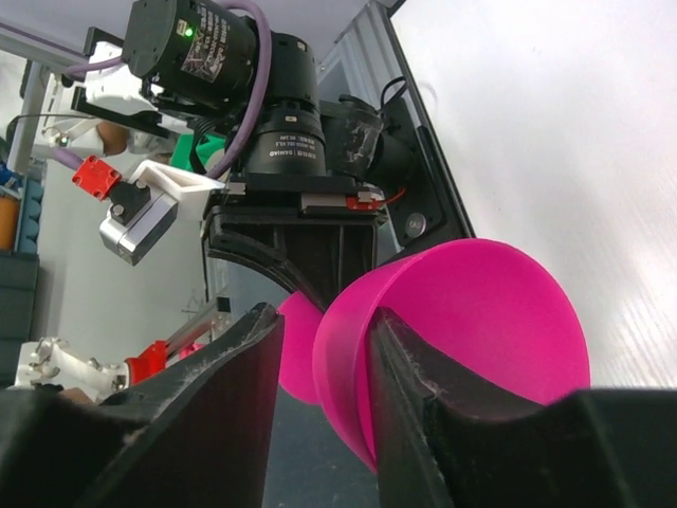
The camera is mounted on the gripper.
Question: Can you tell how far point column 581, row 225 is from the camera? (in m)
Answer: Roughly 0.40 m.

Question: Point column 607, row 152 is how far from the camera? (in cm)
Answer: Roughly 40 cm.

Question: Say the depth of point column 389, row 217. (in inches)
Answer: Roughly 23 in.

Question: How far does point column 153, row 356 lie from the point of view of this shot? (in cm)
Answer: Roughly 100 cm.

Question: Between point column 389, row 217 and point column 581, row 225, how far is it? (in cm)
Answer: Roughly 23 cm.

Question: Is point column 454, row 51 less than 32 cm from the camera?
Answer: No.

